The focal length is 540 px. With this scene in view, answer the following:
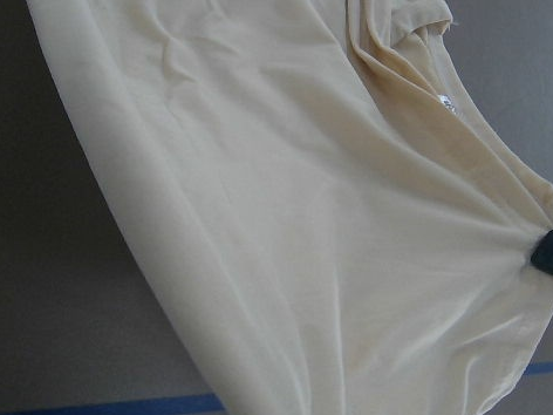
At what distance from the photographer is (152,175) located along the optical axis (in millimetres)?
221

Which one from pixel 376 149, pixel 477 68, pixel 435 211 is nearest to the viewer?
pixel 376 149

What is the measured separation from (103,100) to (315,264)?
0.162 meters

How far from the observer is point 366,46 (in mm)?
369

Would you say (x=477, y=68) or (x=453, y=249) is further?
(x=477, y=68)

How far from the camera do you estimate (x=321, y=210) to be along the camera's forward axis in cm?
34.8

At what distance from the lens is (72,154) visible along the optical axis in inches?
10.37

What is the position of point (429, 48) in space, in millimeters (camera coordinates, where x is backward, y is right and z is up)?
(-407, 114, 119)

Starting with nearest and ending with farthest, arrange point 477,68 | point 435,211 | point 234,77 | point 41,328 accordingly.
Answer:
point 41,328, point 234,77, point 435,211, point 477,68

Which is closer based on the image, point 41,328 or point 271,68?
point 41,328

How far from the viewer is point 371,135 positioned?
0.364 meters

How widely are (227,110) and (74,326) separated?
0.467ft

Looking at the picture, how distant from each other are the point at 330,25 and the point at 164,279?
0.222 metres

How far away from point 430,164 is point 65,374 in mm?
273

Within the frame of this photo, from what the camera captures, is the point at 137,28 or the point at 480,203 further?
the point at 480,203

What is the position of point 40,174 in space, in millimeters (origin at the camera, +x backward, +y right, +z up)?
(-255, -112, 16)

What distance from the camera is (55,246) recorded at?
261 mm

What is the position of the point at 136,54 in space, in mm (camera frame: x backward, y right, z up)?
(-279, -73, 80)

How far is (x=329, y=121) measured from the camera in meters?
0.351

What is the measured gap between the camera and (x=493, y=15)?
1.526 ft

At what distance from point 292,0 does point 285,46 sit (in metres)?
0.028

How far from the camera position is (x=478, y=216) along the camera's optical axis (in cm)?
42.9

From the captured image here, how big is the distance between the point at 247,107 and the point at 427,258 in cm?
17.4
